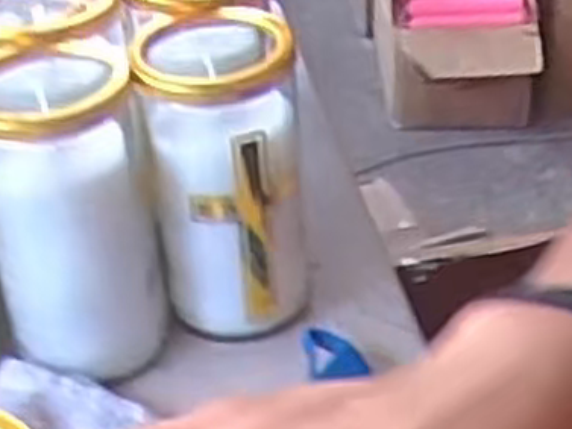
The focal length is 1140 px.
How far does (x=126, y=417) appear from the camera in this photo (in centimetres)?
46.8

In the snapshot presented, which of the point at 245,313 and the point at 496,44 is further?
the point at 496,44

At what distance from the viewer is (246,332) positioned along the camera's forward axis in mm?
513

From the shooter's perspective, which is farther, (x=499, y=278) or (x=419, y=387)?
(x=499, y=278)

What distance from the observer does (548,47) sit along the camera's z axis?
2.000 meters

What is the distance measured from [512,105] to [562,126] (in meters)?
0.128

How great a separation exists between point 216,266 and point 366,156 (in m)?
1.491

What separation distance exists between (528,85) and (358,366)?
1.559 m

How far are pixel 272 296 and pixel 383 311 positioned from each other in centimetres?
5.3

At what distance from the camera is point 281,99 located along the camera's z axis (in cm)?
46.6

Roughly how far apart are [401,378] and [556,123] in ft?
6.336

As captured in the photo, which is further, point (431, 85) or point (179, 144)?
point (431, 85)

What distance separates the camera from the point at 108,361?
489 millimetres

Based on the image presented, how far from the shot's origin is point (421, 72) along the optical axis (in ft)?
6.301

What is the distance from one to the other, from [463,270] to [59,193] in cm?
35.1

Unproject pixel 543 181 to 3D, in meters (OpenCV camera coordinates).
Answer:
(0.451, -0.058, 1.963)

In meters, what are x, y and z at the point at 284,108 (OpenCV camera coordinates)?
(0.000, -0.044, 0.467)

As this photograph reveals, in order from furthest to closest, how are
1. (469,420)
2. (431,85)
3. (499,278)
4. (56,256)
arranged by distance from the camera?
(431,85), (499,278), (56,256), (469,420)

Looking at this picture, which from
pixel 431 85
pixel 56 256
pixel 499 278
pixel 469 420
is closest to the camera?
pixel 469 420

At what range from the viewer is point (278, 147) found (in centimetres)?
46.8

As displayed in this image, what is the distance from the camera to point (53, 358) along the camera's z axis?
485 millimetres

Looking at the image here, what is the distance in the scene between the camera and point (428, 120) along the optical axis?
205.3cm

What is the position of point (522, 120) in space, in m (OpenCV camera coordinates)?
(0.443, -0.176, 2.098)
